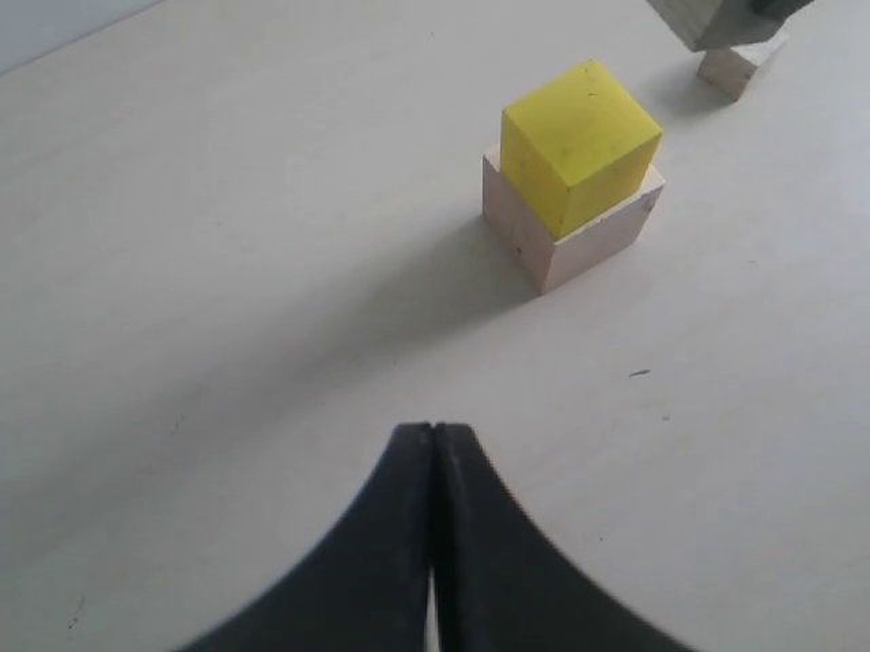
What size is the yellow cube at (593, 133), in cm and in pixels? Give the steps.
Actual span ≈ 8.0 cm
Edges: (515, 186), (638, 104)
Apparent span = √((638 − 515)² + (186 − 104)²) = 148 px
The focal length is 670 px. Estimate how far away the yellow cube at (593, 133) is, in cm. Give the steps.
Depth = focal length × actual span ÷ apparent span = 670 × 8.0 ÷ 148 = 36.2 cm
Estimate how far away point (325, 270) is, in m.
0.48
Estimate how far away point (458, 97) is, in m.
0.53
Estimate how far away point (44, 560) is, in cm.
41.6
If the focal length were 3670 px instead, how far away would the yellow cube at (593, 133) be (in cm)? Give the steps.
Depth = focal length × actual span ÷ apparent span = 3670 × 8.0 ÷ 148 = 198.4 cm
